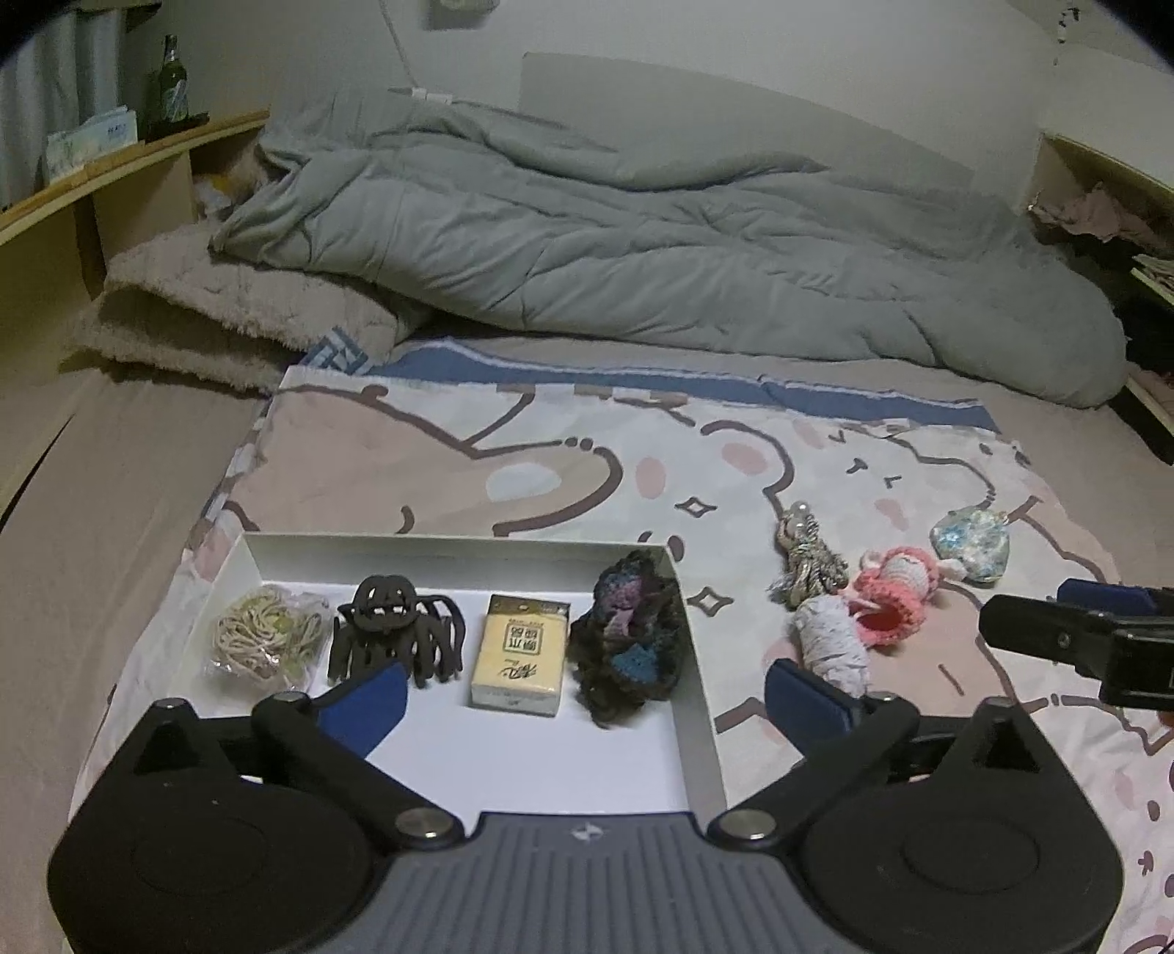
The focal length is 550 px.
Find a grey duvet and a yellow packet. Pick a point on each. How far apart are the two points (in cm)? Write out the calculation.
Grey duvet: pixel (661, 242), depth ~ 72.0 cm
Yellow packet: pixel (523, 652), depth ~ 32.9 cm
Offset in the image plane ~ 52.5 cm
Depth offset = 72.0 - 32.9 = 39.1 cm
Straight-line distance = sqrt(offset in the image plane**2 + depth offset**2) = sqrt(52.5**2 + 39.1**2) = 65.5 cm
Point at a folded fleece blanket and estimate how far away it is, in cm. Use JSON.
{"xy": [235, 323], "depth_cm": 50.1}
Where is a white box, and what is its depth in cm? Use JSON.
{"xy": [470, 545], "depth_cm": 37.1}
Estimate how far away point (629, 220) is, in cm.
74.2
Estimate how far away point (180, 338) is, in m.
0.515
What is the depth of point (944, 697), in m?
0.352
